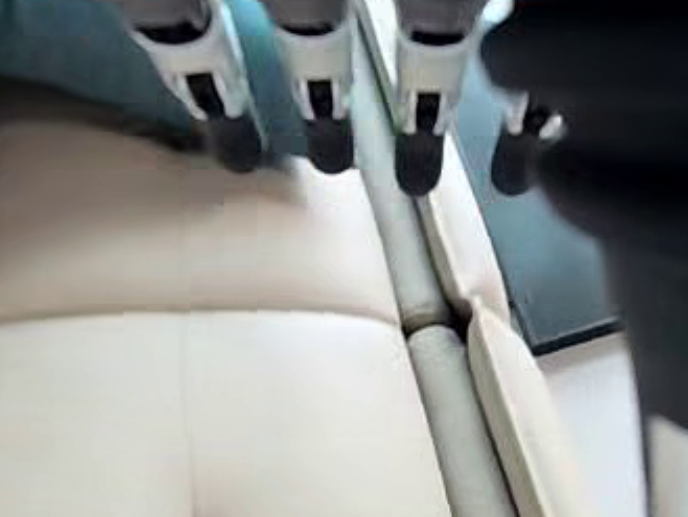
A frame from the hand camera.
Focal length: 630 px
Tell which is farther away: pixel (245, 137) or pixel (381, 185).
Pixel (381, 185).

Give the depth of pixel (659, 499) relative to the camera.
7.0 centimetres.

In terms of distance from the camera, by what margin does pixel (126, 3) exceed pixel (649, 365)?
4.4 centimetres.

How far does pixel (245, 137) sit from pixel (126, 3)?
6.4 centimetres.

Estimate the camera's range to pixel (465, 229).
71.4 centimetres.

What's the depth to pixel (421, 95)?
15.7 centimetres.

